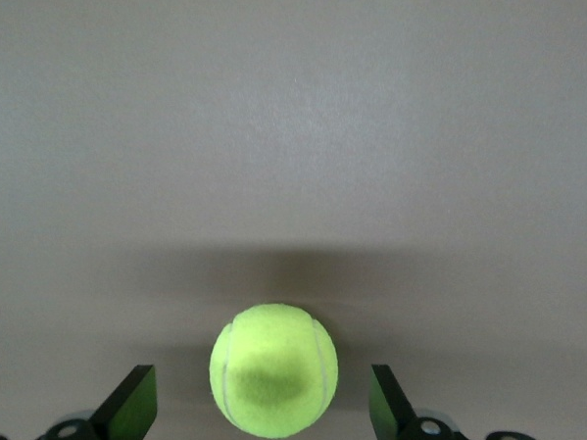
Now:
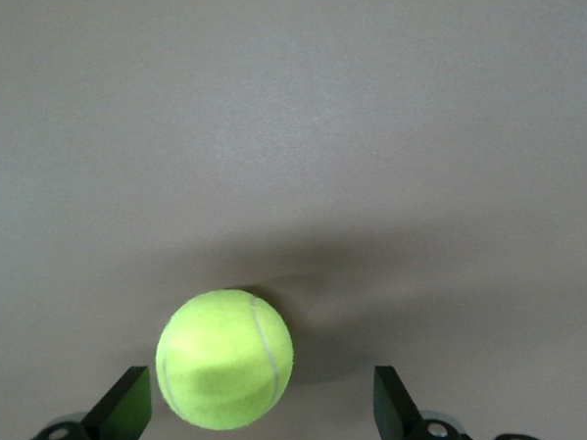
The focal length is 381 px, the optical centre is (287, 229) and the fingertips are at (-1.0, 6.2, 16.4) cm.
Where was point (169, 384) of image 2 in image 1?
[226, 388]
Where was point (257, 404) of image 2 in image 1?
[304, 420]
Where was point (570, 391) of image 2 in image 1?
out of view
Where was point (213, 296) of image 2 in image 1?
[278, 311]
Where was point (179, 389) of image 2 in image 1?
[237, 395]
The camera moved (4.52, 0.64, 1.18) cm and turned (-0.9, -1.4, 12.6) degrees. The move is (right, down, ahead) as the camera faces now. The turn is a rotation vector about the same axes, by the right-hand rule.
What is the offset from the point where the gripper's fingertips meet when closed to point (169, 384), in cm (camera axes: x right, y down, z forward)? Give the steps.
Same point in image 1: (226, 388)
Lens distortion: small
Corrected for the turn = (226, 388) rotated by (0.9, 1.4, -12.6) degrees = (271, 389)
Disparity in x = 271 − 169 = 102 px
Pixels from centre = 271 − 287 = -16 px
Depth = (focal length × move right − pixels from centre × move ahead) / disparity = (381 × 4.52 − (-16) × 1.18) / 102 = (1722.12 − (-18.88)) / 102 = 1741 / 102 = 17.1 cm
Right of the camera = (x − centre x) × depth / focal length = (169 − 287) × 17.1 / 381 = -5.3 cm
Down from the camera = (y − centre y) × depth / focal length = (384 − 229) × 17.1 / 381 = 7.0 cm
From the fingertips = (right, down, depth) − fingertips = (-5.3, 7.0, 17.1) − (-1.0, 6.2, 16.4) = (-4.3, 0.8, 0.7) cm
Would closing now pinch that exact spot? maybe
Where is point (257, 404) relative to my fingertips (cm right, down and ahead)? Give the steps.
Same point in image 1: (304, 420)
Lens distortion: small
Corrected for the turn = (304, 420) rotated by (0.9, 1.4, -12.6) degrees = (354, 404)
Disparity in x = 354 − 257 = 97 px
Pixels from centre = 354 − 287 = 67 px
Depth = (focal length × move right − pixels from centre × move ahead) / disparity = (381 × 4.52 − 67 × 1.18) / 97 = (1722.12 − 79.06) / 97 = 1643.06 / 97 = 16.9 cm
Right of the camera = (x − centre x) × depth / focal length = (257 − 287) × 16.9 / 381 = -1.3 cm
Down from the camera = (y − centre y) × depth / focal length = (404 − 229) × 16.9 / 381 = 7.8 cm
From the fingertips = (right, down, depth) − fingertips = (-1.3, 7.8, 16.9) − (-1.0, 6.2, 16.4) = (-0.3, 1.6, 0.5) cm
Would closing now pinch that exact spot? maybe
